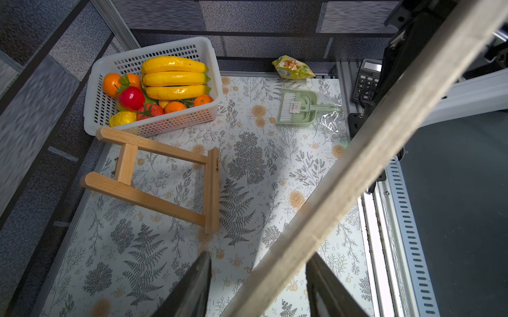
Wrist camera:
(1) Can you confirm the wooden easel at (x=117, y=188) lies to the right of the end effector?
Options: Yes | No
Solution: No
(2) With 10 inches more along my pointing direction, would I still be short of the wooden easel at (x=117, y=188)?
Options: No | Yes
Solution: No
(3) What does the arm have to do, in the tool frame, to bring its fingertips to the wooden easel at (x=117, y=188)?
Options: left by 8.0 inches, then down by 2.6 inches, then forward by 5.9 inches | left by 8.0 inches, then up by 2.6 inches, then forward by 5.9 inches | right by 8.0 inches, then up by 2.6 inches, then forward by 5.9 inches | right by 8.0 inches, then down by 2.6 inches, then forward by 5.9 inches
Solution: left by 8.0 inches, then down by 2.6 inches, then forward by 5.9 inches
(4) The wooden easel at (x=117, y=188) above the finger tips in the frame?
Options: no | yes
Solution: yes
